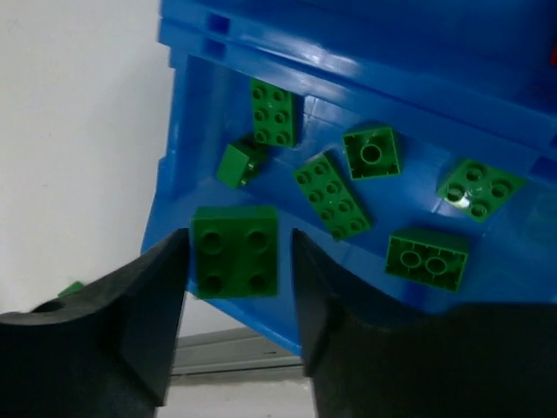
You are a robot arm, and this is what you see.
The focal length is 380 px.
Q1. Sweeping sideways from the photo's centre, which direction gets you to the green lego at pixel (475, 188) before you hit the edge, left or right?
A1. Right.

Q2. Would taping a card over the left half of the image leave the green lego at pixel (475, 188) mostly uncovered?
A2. Yes.

